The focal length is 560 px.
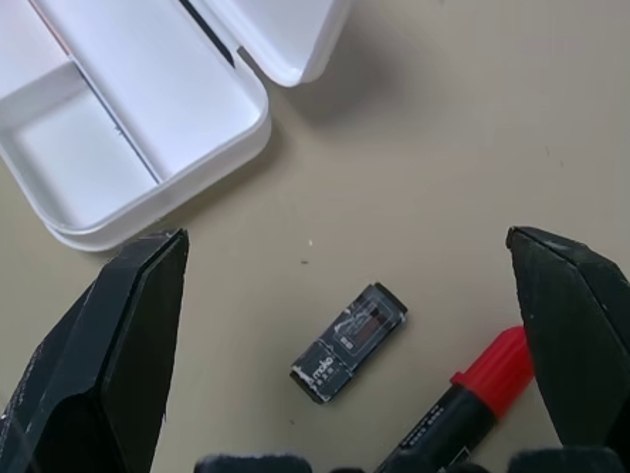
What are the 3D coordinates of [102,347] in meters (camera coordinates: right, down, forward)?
(-0.032, 0.017, 0.085)

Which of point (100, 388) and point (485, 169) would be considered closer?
point (100, 388)

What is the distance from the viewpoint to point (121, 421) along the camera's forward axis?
85 millimetres

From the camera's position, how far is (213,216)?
210 millimetres

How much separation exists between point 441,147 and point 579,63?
0.075 meters

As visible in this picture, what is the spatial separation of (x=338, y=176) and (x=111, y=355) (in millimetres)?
144

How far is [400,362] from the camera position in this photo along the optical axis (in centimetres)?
19.9

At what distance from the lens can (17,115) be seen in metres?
0.213

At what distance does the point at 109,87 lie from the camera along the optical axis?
8.60 inches

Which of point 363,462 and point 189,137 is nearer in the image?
point 363,462

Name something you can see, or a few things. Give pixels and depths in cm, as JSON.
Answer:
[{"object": "small dark block", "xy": [349, 340], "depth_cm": 19.4}, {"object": "red-and-black marker", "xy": [468, 404], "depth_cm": 18.6}]

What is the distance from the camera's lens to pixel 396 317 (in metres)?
0.197

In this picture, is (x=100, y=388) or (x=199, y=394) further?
(x=199, y=394)

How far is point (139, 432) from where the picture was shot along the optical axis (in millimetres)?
93

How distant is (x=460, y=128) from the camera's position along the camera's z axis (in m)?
0.226

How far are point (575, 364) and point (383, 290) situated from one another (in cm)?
10.6

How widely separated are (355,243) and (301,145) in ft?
0.146

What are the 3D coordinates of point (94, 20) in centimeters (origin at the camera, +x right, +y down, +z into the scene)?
(-9.1, -8.9, 22.5)
